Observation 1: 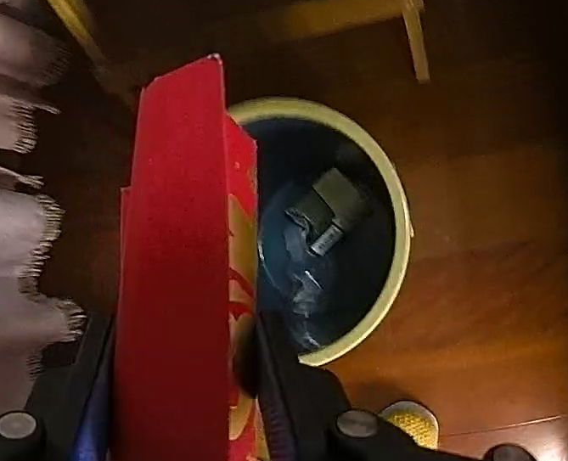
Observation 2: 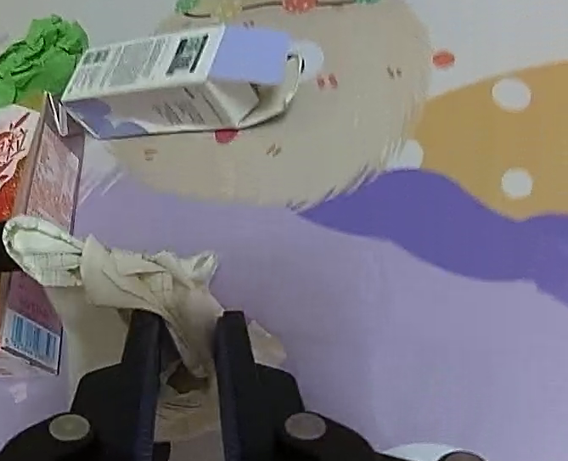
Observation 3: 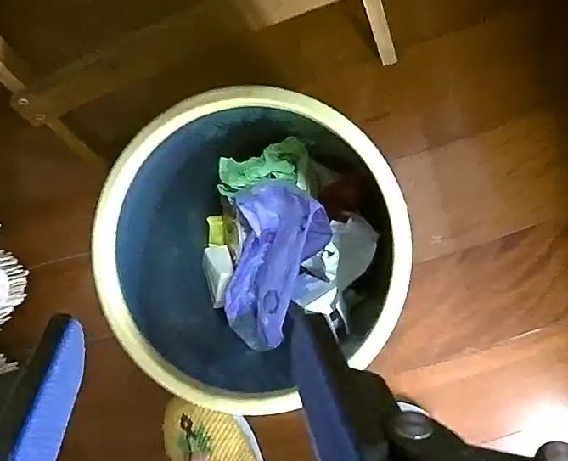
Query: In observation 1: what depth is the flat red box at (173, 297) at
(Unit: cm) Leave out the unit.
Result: 10.4
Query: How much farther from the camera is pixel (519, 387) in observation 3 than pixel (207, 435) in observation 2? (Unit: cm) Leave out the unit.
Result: 38.6
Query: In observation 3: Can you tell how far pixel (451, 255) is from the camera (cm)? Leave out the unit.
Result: 57.1
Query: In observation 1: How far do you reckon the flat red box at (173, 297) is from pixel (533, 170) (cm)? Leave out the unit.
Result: 61.4
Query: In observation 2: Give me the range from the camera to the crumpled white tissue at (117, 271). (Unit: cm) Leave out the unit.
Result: 12.5
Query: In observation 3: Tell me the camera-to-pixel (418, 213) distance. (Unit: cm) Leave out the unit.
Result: 57.6
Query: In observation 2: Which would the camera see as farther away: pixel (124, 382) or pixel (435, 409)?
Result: pixel (435, 409)
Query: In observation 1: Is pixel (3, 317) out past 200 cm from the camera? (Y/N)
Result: N
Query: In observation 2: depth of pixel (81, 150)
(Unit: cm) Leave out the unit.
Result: 25.7
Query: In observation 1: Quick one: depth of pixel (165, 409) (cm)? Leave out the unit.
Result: 9.7
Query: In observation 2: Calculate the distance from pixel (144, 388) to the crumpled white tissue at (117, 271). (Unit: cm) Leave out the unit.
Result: 4.4
